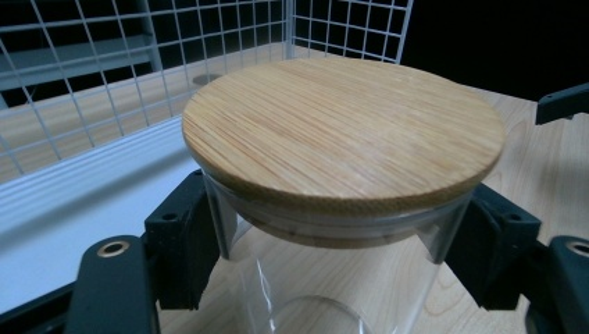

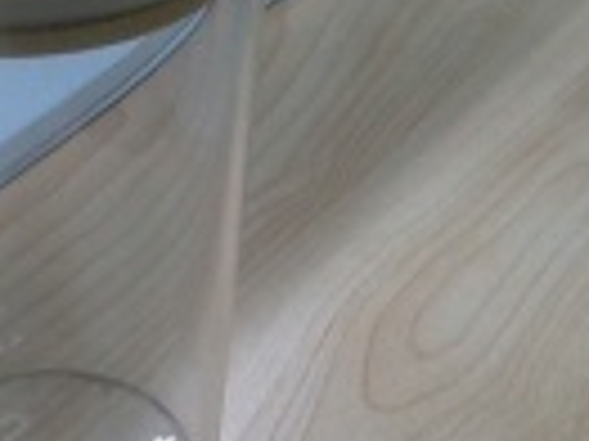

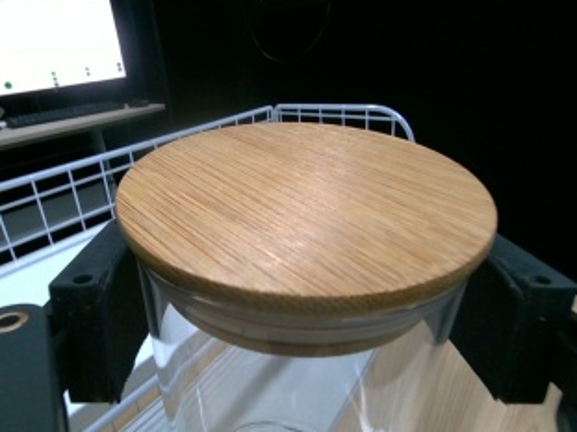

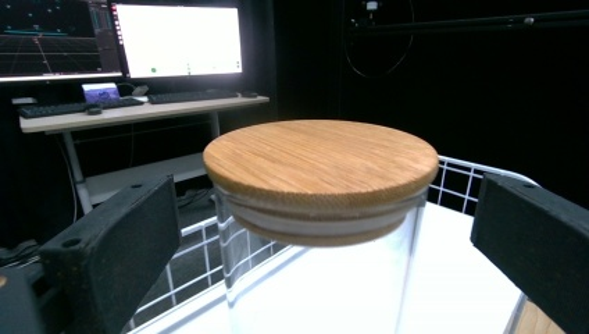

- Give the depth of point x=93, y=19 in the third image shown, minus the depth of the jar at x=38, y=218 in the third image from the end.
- 1503 mm
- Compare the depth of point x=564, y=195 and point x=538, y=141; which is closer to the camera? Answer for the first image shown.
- Point x=564, y=195
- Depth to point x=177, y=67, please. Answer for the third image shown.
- 1448 mm
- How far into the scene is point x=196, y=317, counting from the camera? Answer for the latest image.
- 187 mm
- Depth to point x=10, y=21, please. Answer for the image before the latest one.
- 1416 mm
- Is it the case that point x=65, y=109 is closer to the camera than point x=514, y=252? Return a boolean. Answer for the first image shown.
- False
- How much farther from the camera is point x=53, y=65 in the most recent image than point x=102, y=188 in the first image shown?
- 1102 mm
